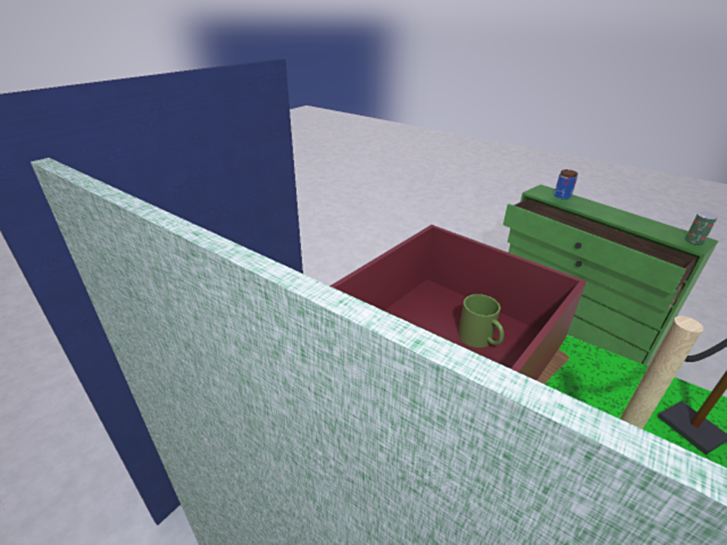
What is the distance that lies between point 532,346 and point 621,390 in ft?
0.996

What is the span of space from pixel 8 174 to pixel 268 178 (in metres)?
0.630

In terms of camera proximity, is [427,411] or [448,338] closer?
[427,411]

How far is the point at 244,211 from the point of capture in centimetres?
122.9

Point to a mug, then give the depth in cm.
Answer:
[478, 325], 92.8 cm

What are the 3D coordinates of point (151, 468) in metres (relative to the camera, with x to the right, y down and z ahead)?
(-0.648, 0.599, 1.272)

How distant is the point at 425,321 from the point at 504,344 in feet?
0.634

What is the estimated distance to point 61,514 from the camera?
140.6cm

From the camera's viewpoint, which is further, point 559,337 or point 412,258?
point 412,258

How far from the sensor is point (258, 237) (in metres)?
1.310

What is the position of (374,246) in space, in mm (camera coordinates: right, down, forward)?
(76, -181, 2940)

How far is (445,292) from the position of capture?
114.3 cm

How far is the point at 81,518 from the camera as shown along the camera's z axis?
1.397 m

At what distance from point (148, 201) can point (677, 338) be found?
103.5 cm

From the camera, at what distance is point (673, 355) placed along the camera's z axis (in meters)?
0.506

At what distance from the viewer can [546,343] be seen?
2.618ft

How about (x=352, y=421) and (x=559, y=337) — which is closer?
(x=352, y=421)

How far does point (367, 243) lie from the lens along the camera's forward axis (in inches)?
117.30
